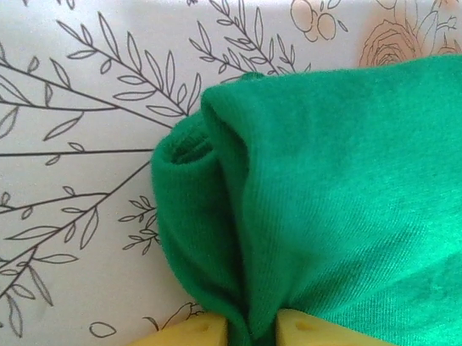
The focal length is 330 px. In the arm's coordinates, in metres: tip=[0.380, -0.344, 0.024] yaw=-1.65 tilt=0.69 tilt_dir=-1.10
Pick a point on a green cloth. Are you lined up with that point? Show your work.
Green cloth: pixel (342, 196)
Where the gripper would land if lowered vertically: (252, 324)
Gap right in the image ≈ 0.016 m
Gap up in the image ≈ 0.036 m
Image right, in the arm's axes = (cos(yaw), sin(yaw)) = (cos(-1.65), sin(-1.65)) = (-0.079, -0.997)
Image up, in the arm's axes = (-sin(yaw), cos(yaw)) = (0.997, -0.079)
Move = gap right * image right + gap up * image up = 0.016 * (-0.079, -0.997) + 0.036 * (0.997, -0.079) = (0.035, -0.019) m
Goal = tip + move = (0.380, -0.344) + (0.035, -0.019) = (0.415, -0.363) m
Distance to move = sqrt(0.035^2 + (-0.019)^2) = 0.040 m
Lined up (within 0.02 m)? 0.040 >= 0.02, so no
